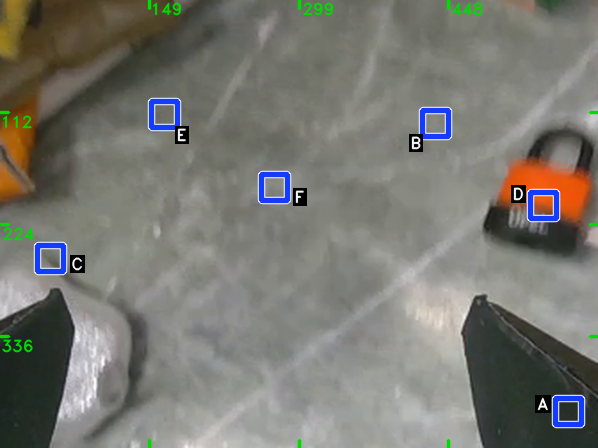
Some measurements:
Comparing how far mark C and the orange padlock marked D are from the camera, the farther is mark C.
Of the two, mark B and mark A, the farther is mark B.
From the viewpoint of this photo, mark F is forty-five centimetres away.
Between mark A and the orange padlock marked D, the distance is twenty-eight centimetres.
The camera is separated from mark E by fifty-one centimetres.
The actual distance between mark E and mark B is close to twenty centimetres.
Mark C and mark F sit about nineteen centimetres from each other.
